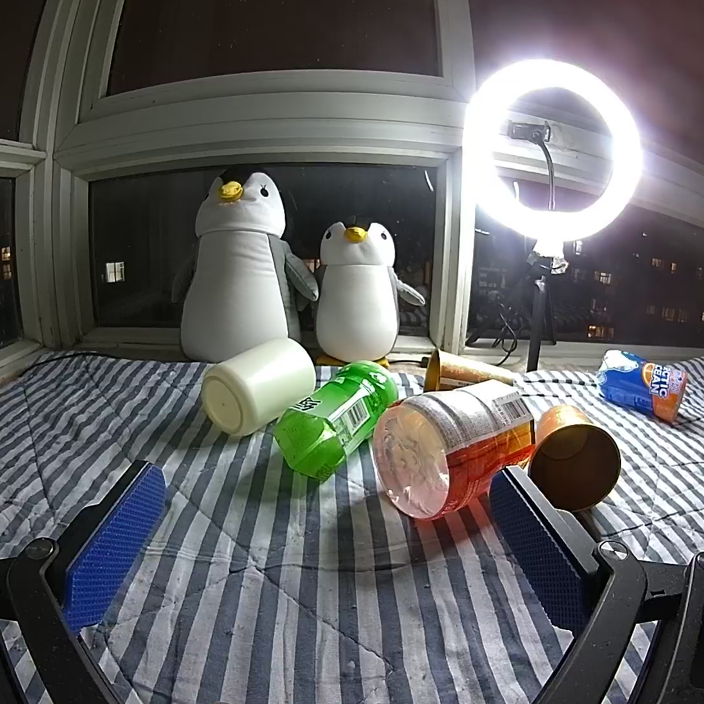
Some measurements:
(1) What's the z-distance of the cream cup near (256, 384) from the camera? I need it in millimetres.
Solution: Close to 346 mm.
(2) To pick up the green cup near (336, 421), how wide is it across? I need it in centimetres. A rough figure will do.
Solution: Maybe 6 cm.
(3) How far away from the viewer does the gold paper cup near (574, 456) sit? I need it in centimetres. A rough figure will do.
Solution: 27 cm.
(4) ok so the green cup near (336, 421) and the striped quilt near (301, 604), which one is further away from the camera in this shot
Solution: The green cup is deeper.
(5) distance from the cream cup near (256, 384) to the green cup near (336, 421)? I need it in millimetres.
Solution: The distance is about 95 mm.
